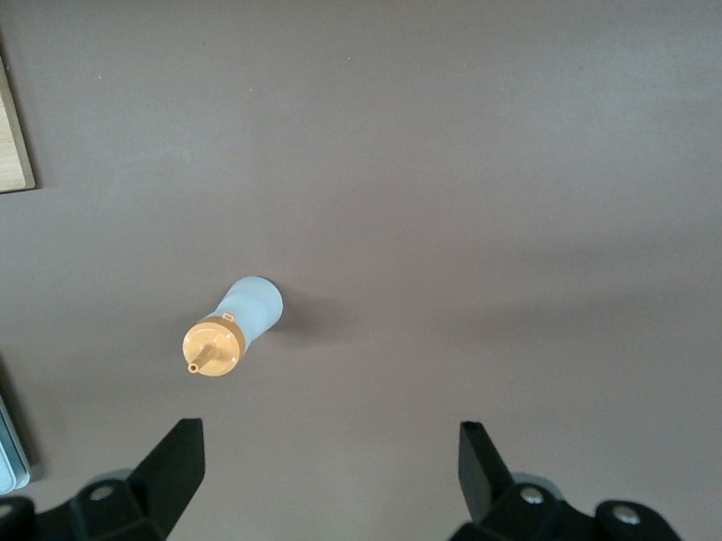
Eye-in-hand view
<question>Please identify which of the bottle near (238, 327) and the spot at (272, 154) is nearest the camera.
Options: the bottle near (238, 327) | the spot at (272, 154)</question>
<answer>the bottle near (238, 327)</answer>
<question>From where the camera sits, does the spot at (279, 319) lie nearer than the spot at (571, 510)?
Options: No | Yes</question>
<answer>No</answer>
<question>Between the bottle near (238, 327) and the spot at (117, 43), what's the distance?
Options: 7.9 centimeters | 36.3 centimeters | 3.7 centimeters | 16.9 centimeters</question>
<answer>36.3 centimeters</answer>
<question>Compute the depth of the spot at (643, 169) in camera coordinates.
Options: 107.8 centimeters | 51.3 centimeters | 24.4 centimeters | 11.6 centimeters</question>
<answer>51.3 centimeters</answer>
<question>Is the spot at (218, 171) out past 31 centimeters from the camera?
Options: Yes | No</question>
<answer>Yes</answer>
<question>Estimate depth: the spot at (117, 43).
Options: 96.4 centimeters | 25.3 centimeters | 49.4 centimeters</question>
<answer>49.4 centimeters</answer>
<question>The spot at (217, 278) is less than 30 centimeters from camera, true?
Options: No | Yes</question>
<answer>No</answer>
